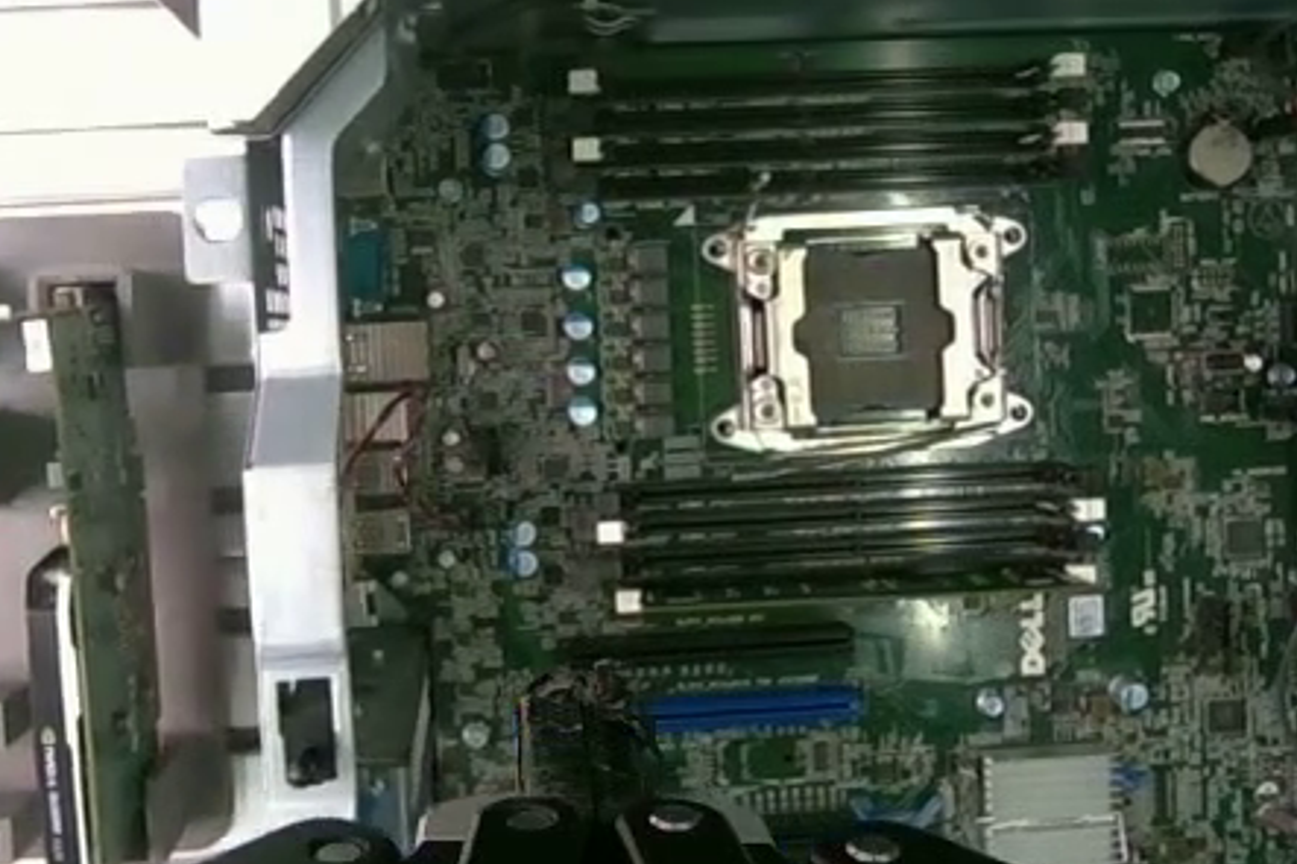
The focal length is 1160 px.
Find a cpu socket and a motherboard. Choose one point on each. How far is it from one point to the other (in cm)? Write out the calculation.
Cpu socket: at (871, 311), depth ≈ 36.0 cm
Motherboard: at (827, 399), depth ≈ 36.1 cm
Gap across the image ≈ 3.1 cm
Depth gap = 36.1 − 36.0 = 0.1 cm
Distance = √(gap across the image² + depth gap²) = √(3.1² + 0.1²) = 3.1 cm
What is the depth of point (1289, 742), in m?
0.369
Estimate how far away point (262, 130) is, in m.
0.220
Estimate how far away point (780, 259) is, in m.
0.356
